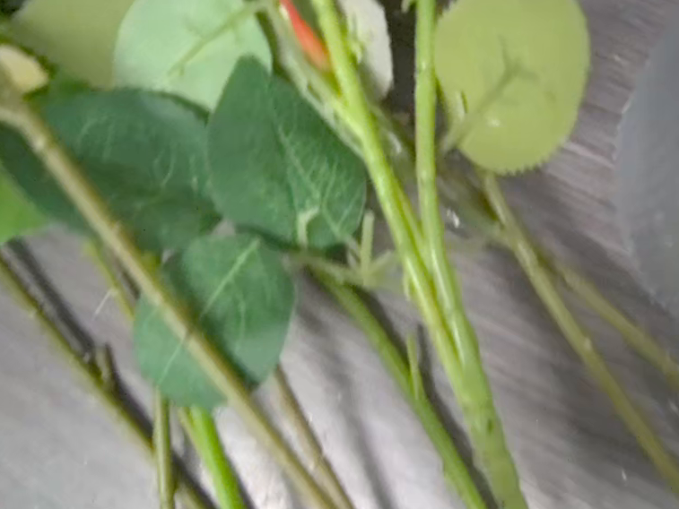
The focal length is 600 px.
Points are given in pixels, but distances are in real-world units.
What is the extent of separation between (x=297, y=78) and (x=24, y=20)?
6.0 cm

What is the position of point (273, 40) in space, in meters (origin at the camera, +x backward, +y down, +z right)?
(-0.133, -0.042, -0.013)

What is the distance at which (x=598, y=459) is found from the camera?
0.14 meters

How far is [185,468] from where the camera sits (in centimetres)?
17.9

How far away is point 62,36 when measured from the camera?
5.79 inches

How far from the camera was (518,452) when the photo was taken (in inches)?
5.69

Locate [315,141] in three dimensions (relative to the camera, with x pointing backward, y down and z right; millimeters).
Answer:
(-135, -23, -4)

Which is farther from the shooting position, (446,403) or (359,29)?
(446,403)

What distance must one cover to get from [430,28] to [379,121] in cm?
2.4

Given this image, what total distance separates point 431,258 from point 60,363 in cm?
12.6

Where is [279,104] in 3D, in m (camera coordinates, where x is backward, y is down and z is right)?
(-0.134, -0.030, -0.011)

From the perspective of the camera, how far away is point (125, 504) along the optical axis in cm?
18.5

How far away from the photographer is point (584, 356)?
0.14m

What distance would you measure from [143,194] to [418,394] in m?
0.08

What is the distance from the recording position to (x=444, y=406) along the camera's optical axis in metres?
0.15

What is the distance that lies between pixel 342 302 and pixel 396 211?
47mm

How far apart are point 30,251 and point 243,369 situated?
100 mm

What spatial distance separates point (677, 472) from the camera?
130mm

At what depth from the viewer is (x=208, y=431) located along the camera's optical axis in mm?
165
